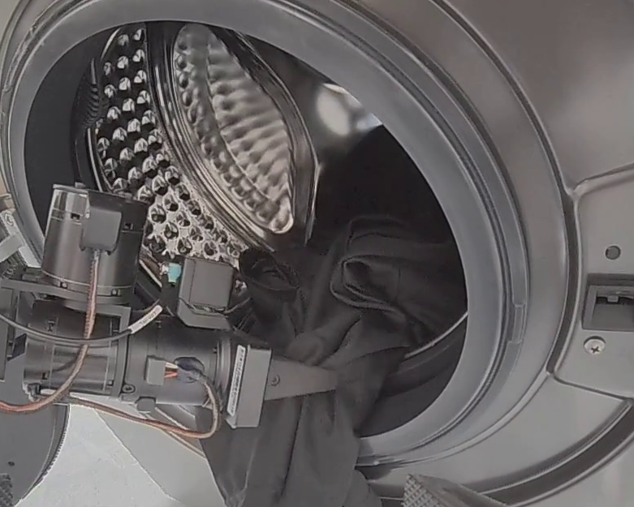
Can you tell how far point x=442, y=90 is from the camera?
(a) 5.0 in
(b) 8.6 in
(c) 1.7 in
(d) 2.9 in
a
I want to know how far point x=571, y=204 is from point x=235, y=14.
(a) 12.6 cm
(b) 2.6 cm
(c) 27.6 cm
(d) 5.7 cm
a
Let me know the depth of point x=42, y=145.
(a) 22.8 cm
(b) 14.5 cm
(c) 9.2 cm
a
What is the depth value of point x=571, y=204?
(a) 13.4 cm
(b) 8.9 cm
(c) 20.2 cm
a
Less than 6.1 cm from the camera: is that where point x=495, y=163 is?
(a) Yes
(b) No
b
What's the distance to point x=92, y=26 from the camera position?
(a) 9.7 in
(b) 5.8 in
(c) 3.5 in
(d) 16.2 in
b
